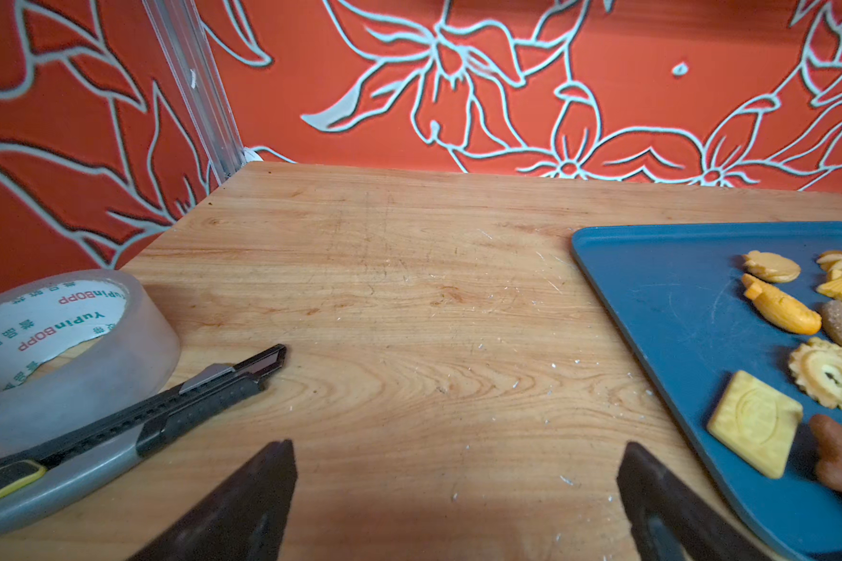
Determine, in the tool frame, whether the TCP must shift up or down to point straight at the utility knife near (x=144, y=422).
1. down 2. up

1

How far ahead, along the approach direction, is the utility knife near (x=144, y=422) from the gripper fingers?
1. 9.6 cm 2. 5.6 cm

2

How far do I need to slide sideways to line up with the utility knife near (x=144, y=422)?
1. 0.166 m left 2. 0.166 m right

1

